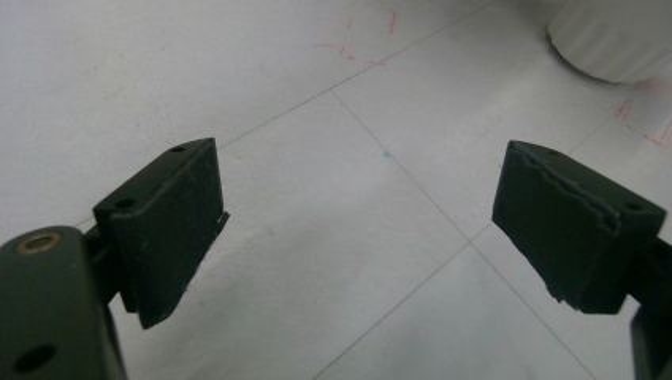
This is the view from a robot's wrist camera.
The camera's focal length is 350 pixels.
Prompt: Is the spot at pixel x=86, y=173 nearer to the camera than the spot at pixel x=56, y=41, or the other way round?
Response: The spot at pixel x=86, y=173.

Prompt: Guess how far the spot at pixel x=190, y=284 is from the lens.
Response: 4.7 inches.

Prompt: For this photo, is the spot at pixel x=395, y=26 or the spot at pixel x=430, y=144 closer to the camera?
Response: The spot at pixel x=430, y=144.

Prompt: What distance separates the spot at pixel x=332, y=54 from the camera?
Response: 6.8 inches.

